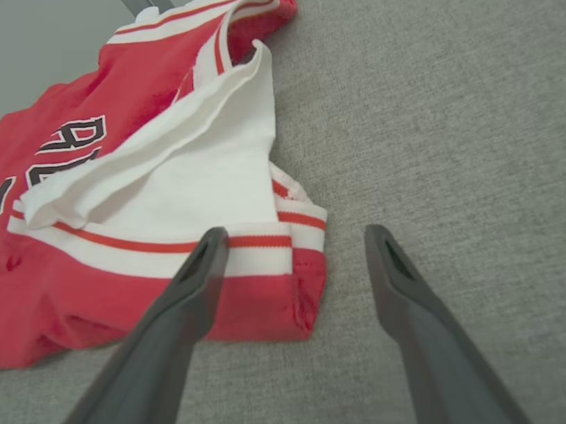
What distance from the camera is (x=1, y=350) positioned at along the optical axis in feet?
0.513

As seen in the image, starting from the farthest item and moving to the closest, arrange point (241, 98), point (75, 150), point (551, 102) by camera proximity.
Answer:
1. point (75, 150)
2. point (241, 98)
3. point (551, 102)

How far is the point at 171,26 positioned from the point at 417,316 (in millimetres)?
256

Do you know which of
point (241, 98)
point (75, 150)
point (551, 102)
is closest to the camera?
point (551, 102)

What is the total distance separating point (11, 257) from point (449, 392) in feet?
0.739

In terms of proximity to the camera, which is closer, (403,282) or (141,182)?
(403,282)

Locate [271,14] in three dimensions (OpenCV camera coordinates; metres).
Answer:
(-0.007, -0.115, 0.196)

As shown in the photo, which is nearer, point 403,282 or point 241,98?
point 403,282

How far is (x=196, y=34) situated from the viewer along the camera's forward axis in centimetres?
22.0

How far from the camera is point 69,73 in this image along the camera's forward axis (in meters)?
0.695

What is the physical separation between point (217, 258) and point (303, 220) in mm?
37

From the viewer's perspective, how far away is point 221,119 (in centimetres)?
14.8

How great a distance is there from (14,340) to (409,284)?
0.575 feet

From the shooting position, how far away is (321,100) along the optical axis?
0.158m

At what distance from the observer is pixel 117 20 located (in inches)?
24.60

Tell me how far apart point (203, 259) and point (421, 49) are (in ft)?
0.428

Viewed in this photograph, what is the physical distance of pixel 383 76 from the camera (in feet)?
0.491

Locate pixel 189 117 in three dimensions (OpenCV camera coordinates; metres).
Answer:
(-0.040, -0.041, 0.147)

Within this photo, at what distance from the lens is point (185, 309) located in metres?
0.078

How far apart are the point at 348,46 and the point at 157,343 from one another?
0.526ft

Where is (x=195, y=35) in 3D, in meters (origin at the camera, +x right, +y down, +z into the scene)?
(-0.056, -0.114, 0.219)

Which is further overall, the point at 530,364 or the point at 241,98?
the point at 241,98

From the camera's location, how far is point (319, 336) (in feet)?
0.358
